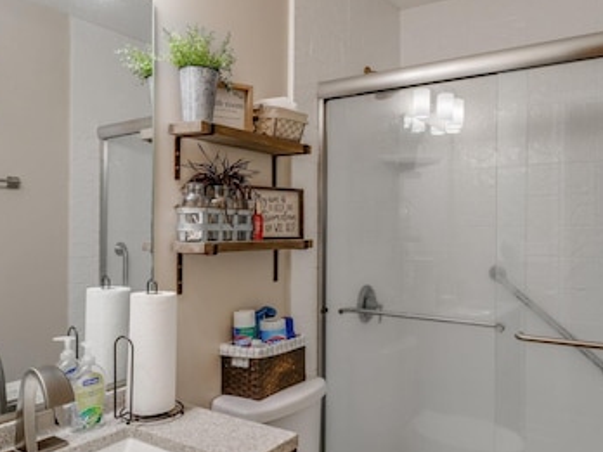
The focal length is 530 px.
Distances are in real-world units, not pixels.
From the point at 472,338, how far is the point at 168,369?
1062mm

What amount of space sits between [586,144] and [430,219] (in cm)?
55

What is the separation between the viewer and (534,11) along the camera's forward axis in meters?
2.40

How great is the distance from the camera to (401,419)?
199cm

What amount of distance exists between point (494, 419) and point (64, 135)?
5.19 feet

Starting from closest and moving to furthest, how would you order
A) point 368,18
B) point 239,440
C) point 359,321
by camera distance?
point 239,440, point 359,321, point 368,18

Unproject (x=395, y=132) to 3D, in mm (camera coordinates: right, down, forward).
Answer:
(355, -349, 1996)

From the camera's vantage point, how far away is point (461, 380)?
1860 millimetres

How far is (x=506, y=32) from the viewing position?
8.09 feet

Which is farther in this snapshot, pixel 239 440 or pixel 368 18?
pixel 368 18

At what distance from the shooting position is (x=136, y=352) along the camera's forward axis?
51.3 inches

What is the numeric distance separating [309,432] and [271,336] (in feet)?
1.14

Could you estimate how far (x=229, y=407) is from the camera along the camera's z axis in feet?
5.12

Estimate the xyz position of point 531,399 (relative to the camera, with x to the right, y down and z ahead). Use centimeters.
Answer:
(75, 57, 172)

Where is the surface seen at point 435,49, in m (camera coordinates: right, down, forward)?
(0.67, -0.88, 2.66)

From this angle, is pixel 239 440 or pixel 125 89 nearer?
pixel 239 440

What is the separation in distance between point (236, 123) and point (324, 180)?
57 cm

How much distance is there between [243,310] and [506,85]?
1.14 m

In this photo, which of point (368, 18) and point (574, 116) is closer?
point (574, 116)

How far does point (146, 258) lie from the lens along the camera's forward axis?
1460 millimetres

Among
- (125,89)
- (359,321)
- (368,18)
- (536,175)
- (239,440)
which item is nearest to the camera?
(239,440)

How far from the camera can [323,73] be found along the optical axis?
2.14m

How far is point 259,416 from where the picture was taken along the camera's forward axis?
1.53m
